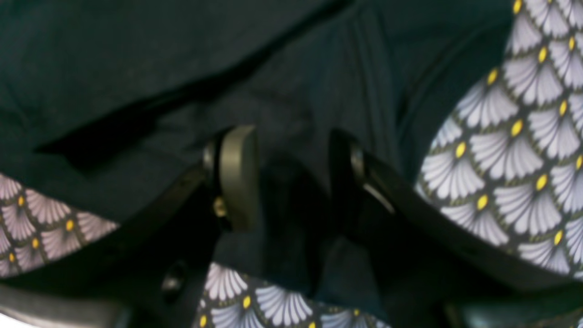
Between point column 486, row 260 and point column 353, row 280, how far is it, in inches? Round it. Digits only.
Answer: 4
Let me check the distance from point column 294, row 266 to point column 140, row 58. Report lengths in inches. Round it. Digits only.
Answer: 6
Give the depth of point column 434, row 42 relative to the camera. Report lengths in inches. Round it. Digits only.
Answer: 5
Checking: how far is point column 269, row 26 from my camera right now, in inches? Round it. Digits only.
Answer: 5
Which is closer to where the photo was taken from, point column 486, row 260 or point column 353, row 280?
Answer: point column 486, row 260
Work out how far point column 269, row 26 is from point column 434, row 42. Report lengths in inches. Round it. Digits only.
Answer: 3
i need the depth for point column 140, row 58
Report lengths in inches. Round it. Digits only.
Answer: 6
